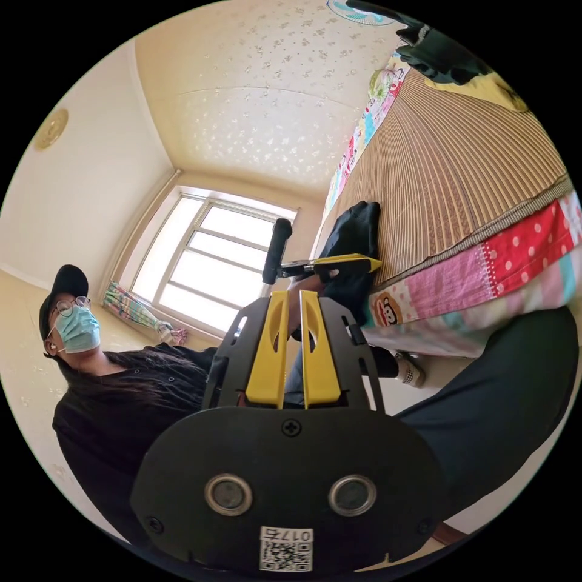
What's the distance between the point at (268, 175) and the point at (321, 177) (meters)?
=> It comes to 0.573m.
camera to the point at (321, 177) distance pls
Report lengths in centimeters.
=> Around 140.2cm.
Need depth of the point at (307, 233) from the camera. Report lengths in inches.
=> Estimated at 64.6in.
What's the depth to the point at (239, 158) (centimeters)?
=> Its depth is about 137.5cm.
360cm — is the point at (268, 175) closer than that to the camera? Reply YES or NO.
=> YES.
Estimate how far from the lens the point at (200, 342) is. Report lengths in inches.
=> Its depth is about 57.4in.
